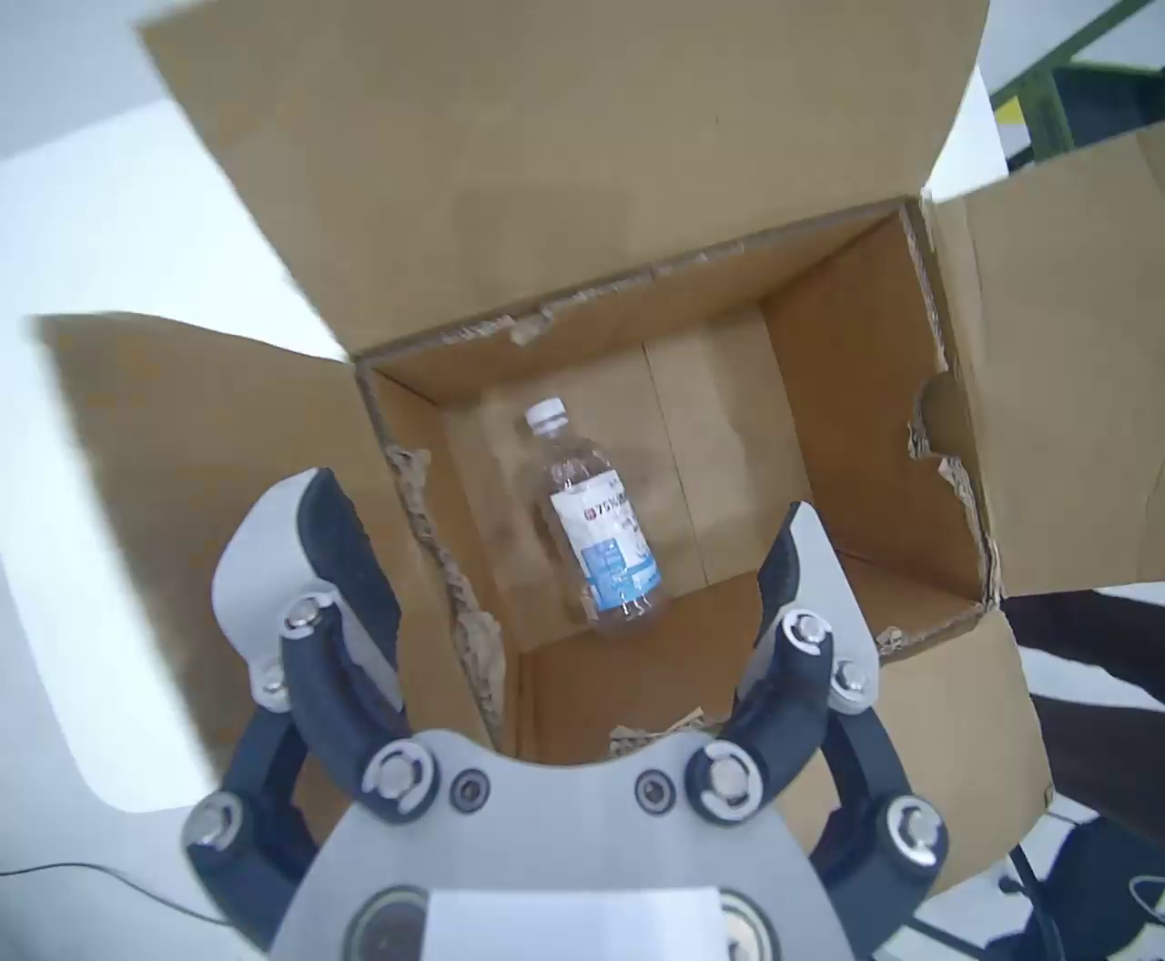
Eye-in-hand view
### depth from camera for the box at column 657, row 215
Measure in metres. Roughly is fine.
Somewhere near 0.19 m.

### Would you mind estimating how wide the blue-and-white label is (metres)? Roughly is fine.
Somewhere near 0.05 m.

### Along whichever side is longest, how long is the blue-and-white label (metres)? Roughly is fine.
Roughly 0.09 m at its longest.

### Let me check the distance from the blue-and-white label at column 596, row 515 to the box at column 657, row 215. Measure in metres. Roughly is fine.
roughly 0.18 m

